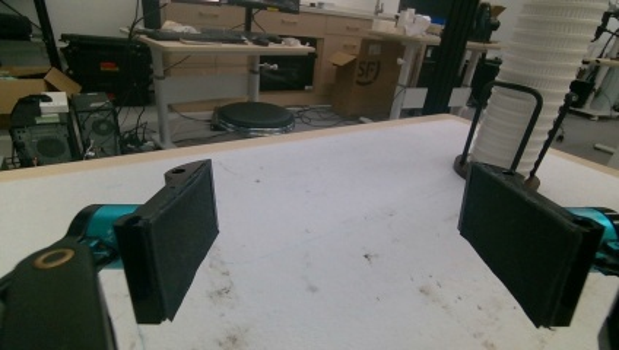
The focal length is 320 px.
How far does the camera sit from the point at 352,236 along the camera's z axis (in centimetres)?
28.9

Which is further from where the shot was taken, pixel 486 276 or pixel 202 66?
pixel 202 66

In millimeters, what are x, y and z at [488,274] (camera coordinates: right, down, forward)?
(148, 84, 262)

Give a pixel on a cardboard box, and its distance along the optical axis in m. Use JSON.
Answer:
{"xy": [361, 72], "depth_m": 2.661}

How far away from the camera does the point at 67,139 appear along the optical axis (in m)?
1.248

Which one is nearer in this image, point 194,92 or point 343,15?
point 194,92

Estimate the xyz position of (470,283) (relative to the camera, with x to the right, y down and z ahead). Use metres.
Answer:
(0.128, 0.087, 0.251)

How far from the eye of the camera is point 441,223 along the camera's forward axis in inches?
12.72

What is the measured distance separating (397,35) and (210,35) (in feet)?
4.597

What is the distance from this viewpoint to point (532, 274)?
73 millimetres

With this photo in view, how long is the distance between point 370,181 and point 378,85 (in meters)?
2.556

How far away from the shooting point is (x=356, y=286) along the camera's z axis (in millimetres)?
237

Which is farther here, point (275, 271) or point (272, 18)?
point (272, 18)

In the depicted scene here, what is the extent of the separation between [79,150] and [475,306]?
1589mm

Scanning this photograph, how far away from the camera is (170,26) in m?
1.605

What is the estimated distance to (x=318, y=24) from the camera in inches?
108.64

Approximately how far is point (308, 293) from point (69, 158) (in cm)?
144.2

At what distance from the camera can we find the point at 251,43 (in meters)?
1.595
